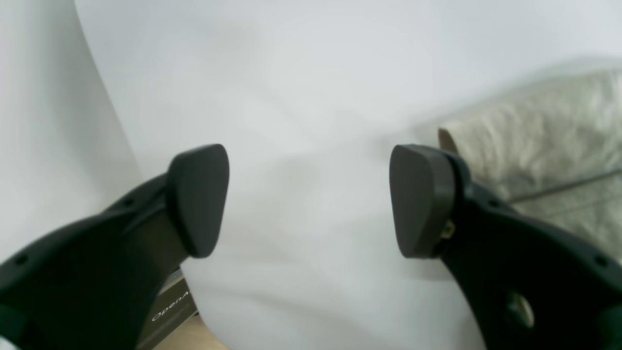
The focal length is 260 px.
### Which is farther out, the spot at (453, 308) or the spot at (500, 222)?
The spot at (453, 308).

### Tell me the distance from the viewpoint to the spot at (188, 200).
80 millimeters.

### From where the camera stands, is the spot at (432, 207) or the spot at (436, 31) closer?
The spot at (432, 207).

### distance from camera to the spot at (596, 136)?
110 millimeters.

